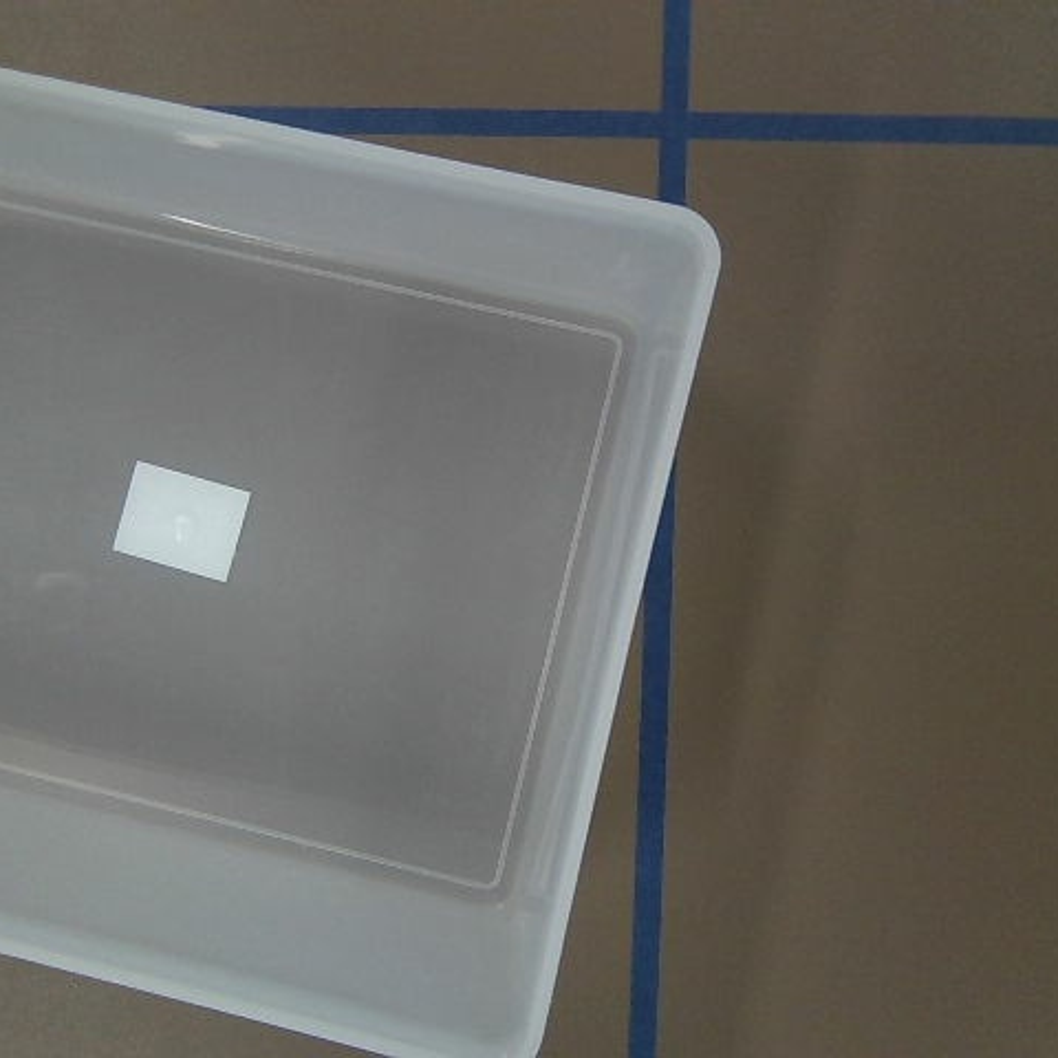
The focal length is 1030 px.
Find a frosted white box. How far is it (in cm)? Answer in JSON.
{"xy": [278, 787], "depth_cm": 38.2}
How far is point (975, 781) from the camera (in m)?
0.366
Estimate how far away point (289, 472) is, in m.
0.383
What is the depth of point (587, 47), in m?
0.379
